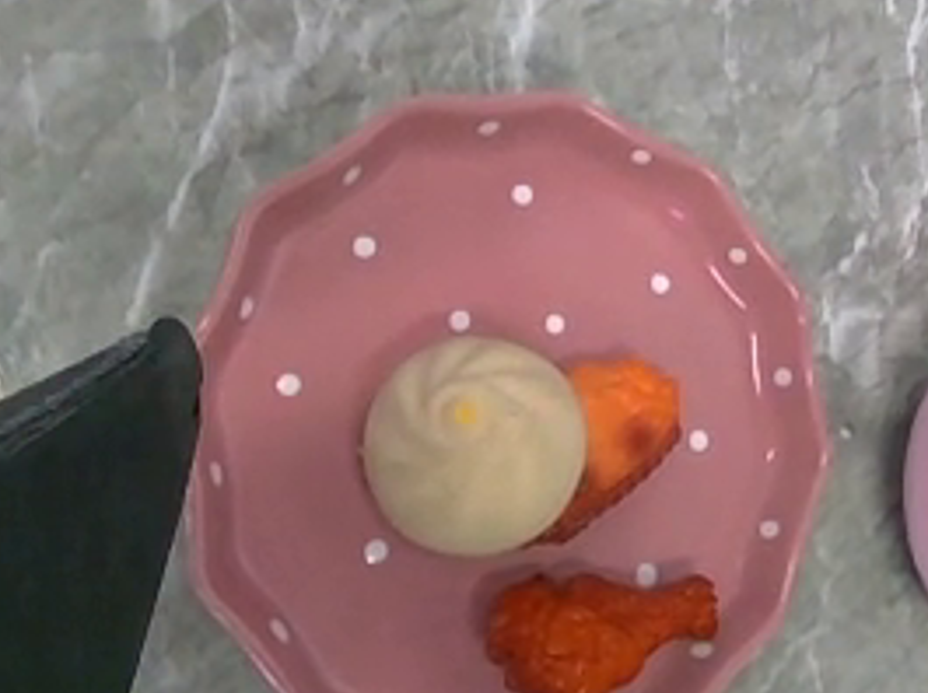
Which of these is closer to the viewer: the pink dotted plate at pixel 523,218 or the cream ball at pixel 478,435?
A: the cream ball
B: the pink dotted plate
=> A
Edge to edge, how wide is the cream ball at pixel 478,435?
A: 184 mm
B: 58 mm
C: 330 mm
D: 103 mm
=> B
